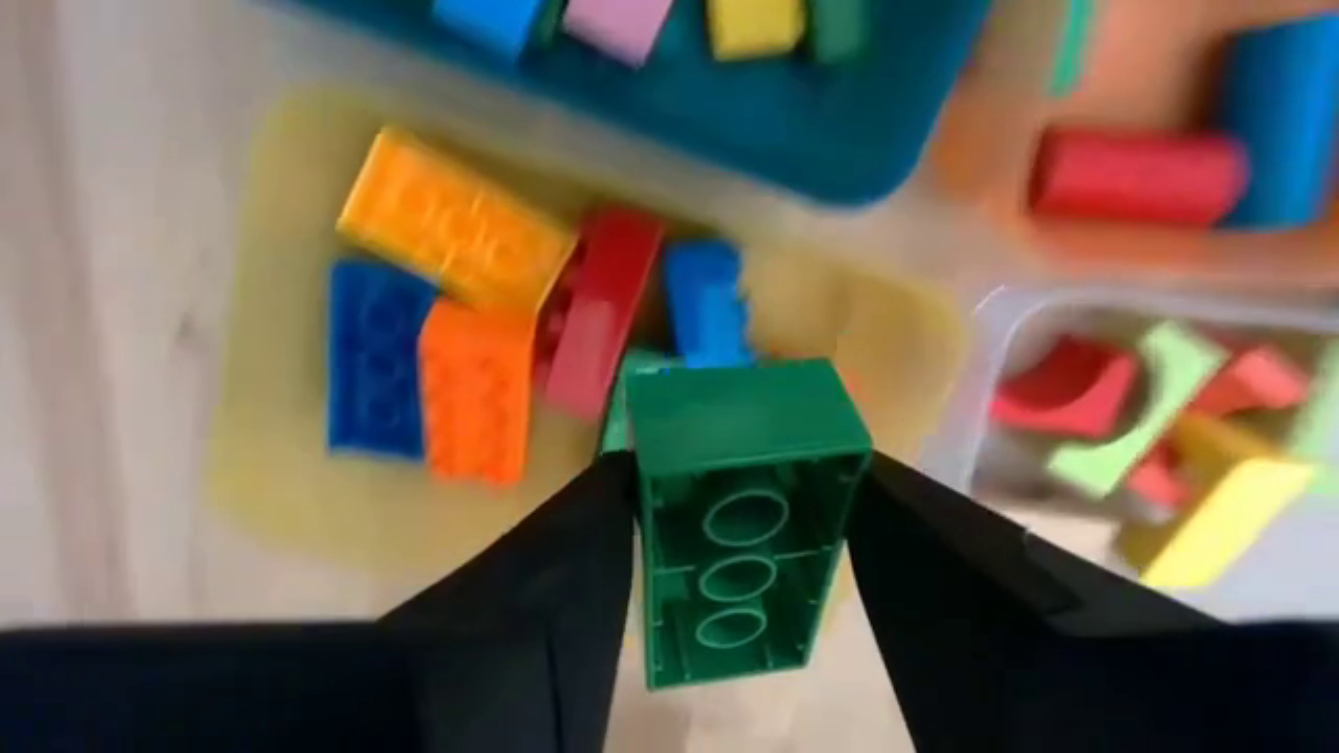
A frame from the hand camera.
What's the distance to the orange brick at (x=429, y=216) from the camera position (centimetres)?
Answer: 20.0 centimetres
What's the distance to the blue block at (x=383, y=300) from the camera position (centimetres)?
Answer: 21.0 centimetres
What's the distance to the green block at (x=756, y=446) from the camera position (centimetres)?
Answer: 9.1 centimetres
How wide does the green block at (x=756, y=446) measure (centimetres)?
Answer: 3.1 centimetres
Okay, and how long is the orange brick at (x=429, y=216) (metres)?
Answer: 0.063 metres
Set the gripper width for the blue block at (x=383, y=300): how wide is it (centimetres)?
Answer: 2.7 centimetres
